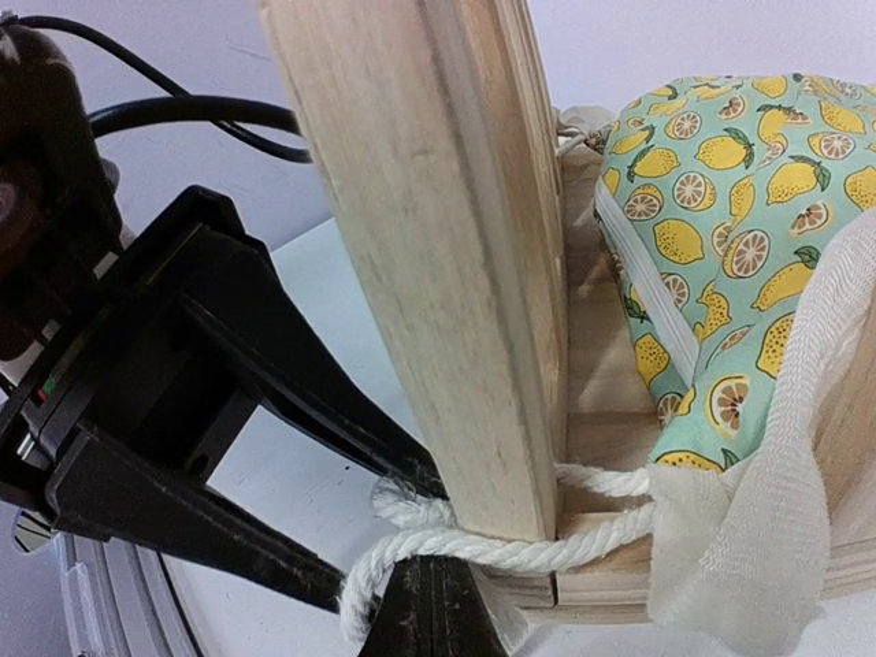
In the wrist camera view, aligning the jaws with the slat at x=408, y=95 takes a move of 0.003 m to the left and 0.089 m up.
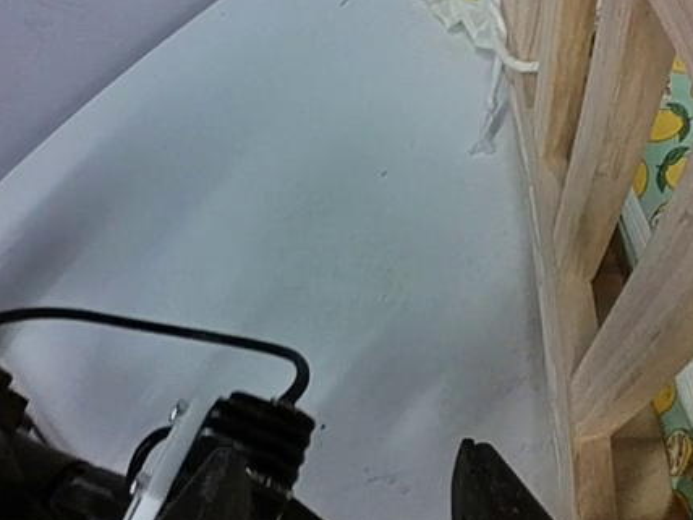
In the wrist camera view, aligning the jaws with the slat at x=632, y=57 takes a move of 0.078 m to the right and 0.061 m up.
